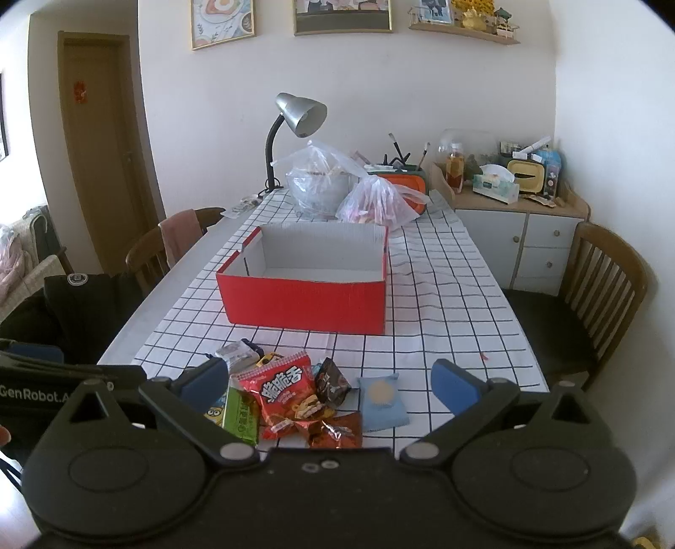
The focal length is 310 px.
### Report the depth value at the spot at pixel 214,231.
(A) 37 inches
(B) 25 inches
A

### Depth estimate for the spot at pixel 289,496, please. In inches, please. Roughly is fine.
2 inches.

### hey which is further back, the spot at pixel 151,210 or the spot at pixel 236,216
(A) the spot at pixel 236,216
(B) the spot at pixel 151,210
B

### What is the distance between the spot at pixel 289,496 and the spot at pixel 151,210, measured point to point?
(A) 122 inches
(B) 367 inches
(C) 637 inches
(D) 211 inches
A

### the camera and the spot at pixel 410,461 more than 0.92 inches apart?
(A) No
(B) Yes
B

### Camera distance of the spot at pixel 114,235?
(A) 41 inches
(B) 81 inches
B

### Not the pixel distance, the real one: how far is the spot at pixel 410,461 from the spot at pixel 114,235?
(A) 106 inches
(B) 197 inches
A

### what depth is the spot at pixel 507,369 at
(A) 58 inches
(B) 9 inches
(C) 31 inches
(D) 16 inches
D

